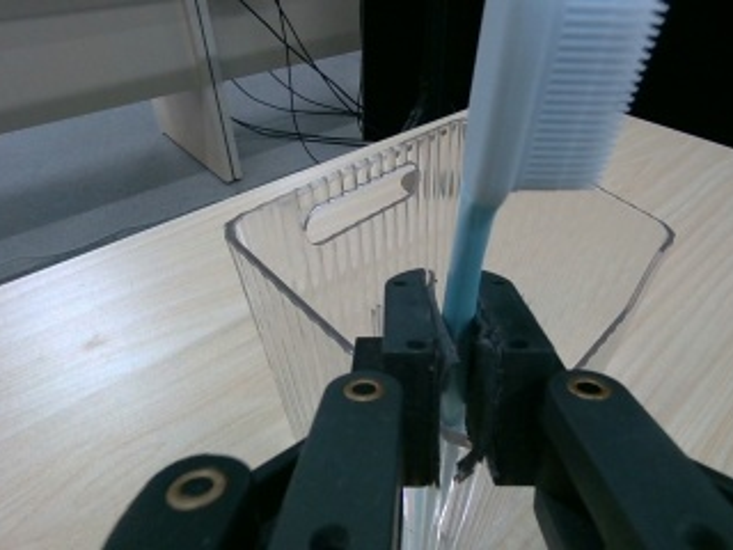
The camera sees pixel (223, 429) at a depth of 0.219 metres.
The depth of pixel (518, 468) is 0.080 metres.
The 3D distance between pixel (521, 79) and pixel (90, 452) comes to 0.222 metres.
The estimated depth of pixel (511, 81) from the camera is 0.068 metres.
Along the camera's viewing axis, pixel (67, 230) is 1.425 metres out.
The depth of pixel (90, 452) is 0.213 metres.
The camera sees pixel (521, 79) at a depth of 0.067 metres.
The picture puts pixel (24, 193) at a depth of 1.573 metres.
